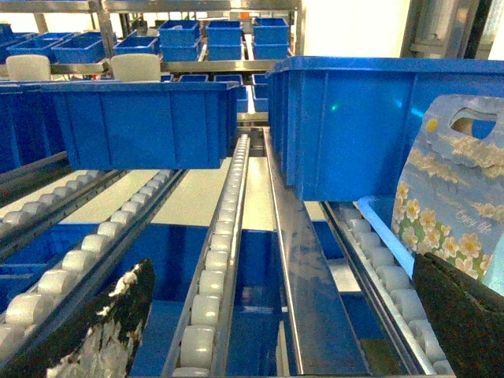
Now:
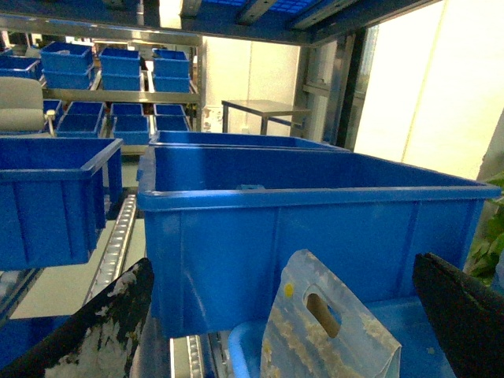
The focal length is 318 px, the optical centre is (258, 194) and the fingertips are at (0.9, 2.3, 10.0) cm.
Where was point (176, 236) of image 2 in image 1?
[319, 99]
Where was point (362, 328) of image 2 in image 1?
out of view
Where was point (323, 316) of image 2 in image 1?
[471, 133]
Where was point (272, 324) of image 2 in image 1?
[410, 166]
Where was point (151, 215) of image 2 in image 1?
[297, 79]
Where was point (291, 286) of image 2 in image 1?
[435, 120]
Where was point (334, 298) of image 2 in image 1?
[486, 109]
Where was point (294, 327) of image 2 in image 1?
[436, 154]
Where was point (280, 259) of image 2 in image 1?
[411, 130]
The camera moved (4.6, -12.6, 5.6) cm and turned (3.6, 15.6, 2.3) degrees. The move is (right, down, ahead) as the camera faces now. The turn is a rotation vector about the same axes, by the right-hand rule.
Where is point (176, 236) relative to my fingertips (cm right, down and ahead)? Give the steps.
Same point in image 1: (319, 99)
Lens distortion: small
With the camera's turn undone = (319, 99) rotated by (-3.6, -15.6, -2.3) degrees = (228, 121)
Parallax in y = 121 - 236 = -115 px
Pixels from centre = 121 - 194 = -73 px
Depth = (focal length * move down - pixels from centre * move ahead) / parallax = (318 * (-12.6) - (-73) * 5.6) / (-115) = (-4006.8 - (-408.8)) / (-115) = -3598 / (-115) = 31.3 cm
Right of the camera = (x - centre x) * depth / focal length = (176 - 258) * 31.3 / 318 = -8.1 cm
Down from the camera = (y - centre y) * depth / focal length = (236 - 194) * 31.3 / 318 = 4.1 cm
From the fingertips = (right, down, depth) - fingertips = (-8.1, 4.1, 31.3) - (0.9, 2.3, 10.0) = (-9.0, 1.8, 21.3) cm
If I closed now, would that point be between the fingertips? no
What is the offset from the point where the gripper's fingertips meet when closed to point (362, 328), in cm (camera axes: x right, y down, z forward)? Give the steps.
Same point in image 1: out of view, so can't triangulate
Estimated depth ~ 19.0 cm
Right of the camera ~ 6.3 cm
Down from the camera ~ 8.2 cm
From the fingertips = (right, down, depth) - fingertips = (6.3, 8.2, 19.0) - (0.9, 2.3, 10.0) = (5.4, 5.9, 9.0) cm
If I closed now, would that point be between the fingertips? no
